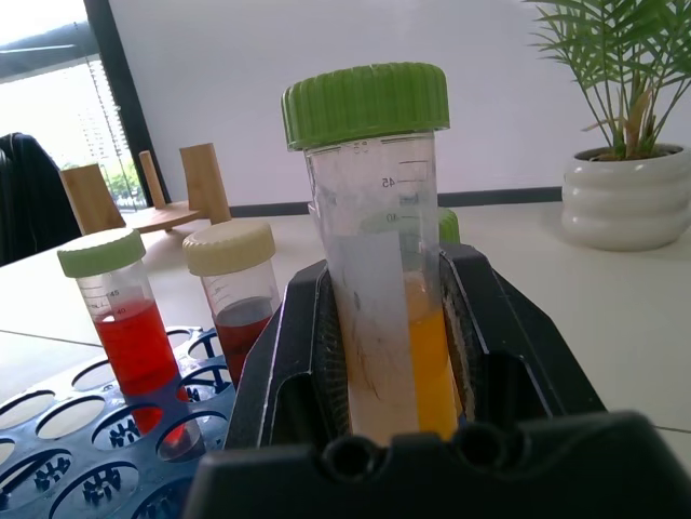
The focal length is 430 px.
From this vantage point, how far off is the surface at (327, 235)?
Approximately 3.4 inches
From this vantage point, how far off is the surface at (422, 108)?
Approximately 3.0 inches
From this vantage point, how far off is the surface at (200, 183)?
Approximately 23.8 inches
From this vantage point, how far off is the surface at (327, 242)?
Approximately 3.5 inches
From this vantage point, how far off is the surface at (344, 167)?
Approximately 3.1 inches
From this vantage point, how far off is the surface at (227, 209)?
Approximately 24.6 inches
